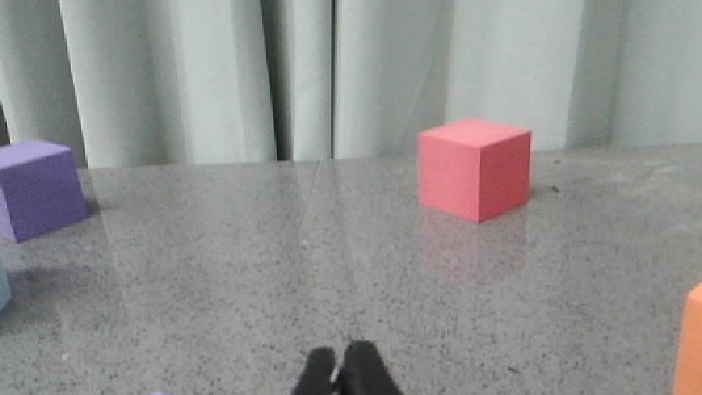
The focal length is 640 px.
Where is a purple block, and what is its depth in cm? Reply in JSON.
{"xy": [28, 180], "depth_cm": 49.1}
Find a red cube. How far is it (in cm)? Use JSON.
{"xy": [474, 163], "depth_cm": 46.7}
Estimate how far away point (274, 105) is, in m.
0.670
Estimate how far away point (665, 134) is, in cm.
65.6
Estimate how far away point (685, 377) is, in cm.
26.2
